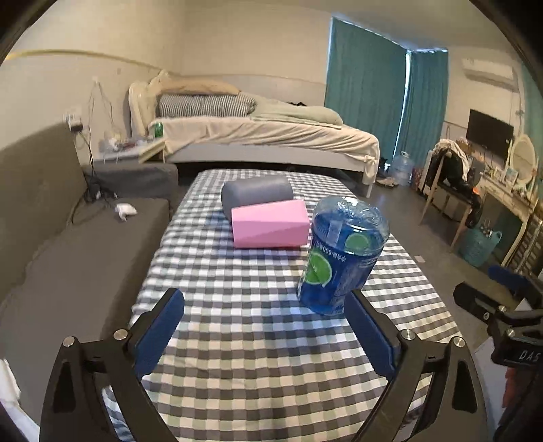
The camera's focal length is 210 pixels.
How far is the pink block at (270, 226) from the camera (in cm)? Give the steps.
Real size ≈ 5.9 cm
Edges: (268, 203), (273, 247)
Size in the image = sqrt((273 - 268)^2 + (247 - 203)^2) = 44 px
Distance = focal length * real size / size in the image = 210 * 5.9 / 44 = 28.2 cm
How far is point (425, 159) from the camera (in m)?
2.43
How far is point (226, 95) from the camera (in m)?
1.51
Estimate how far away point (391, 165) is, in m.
2.60
